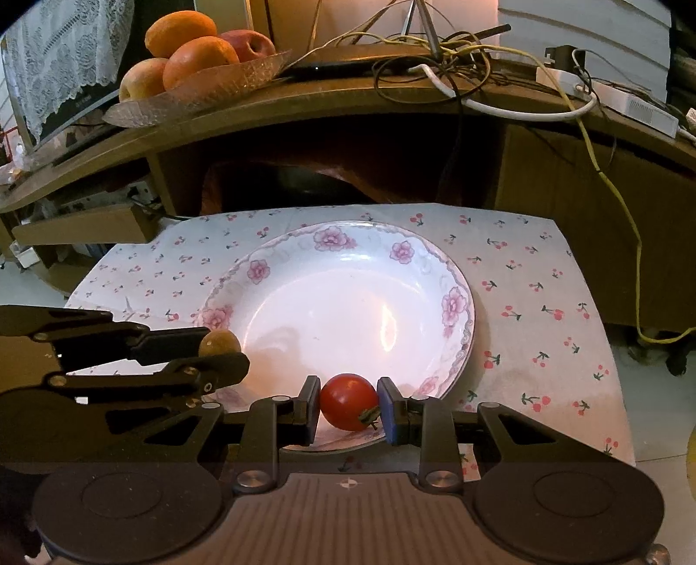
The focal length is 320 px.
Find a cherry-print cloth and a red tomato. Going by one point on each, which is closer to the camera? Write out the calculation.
Cherry-print cloth: at (542, 360), depth ≈ 18.5 cm
Red tomato: at (346, 395), depth ≈ 13.0 cm
Compare the depths: 13.0 < 18.5
Closer: red tomato
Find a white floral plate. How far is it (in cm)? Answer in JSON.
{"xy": [366, 299], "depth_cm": 23.3}
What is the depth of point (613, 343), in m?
0.473
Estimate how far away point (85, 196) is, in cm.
39.4
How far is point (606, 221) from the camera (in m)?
0.259
